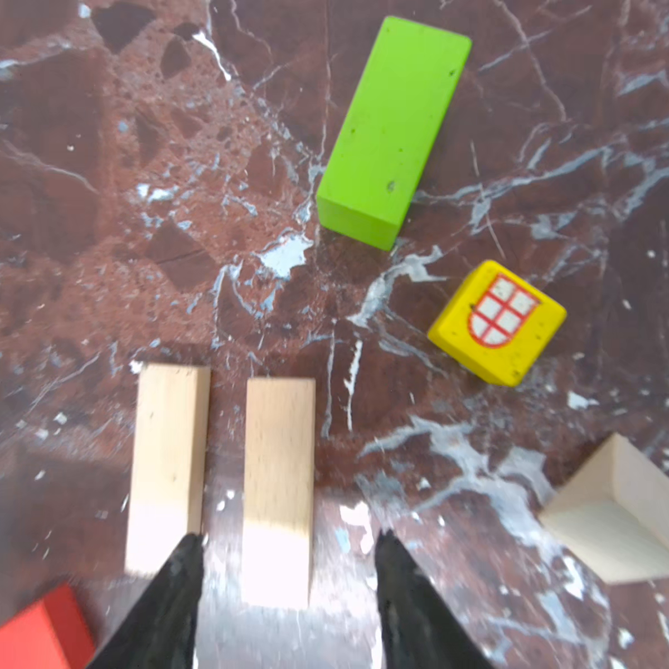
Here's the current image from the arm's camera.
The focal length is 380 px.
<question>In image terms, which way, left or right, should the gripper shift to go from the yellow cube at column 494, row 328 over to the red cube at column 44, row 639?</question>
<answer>Left</answer>
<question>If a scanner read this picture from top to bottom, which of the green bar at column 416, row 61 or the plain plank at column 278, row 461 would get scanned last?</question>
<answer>The plain plank</answer>
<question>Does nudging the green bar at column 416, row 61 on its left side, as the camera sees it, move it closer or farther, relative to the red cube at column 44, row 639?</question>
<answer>Farther</answer>
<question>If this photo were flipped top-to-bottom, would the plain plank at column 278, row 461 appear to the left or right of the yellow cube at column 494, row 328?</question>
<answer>Left</answer>
